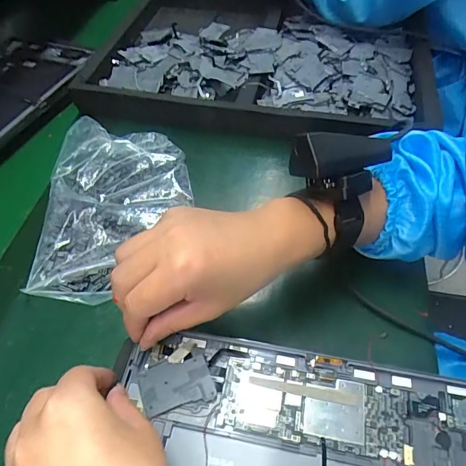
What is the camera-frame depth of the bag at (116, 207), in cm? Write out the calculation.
Edge pixels: (137, 133), (92, 305)
True size across the view ≈ 17.5 cm
Size in pixels = sqrt((137 - 92)^2 + (305 - 133)^2) = 178 px
Focal length ≈ 390 px
Depth = focal length * true size / size in pixels = 390 * 17.5 / 178 = 38.3 cm
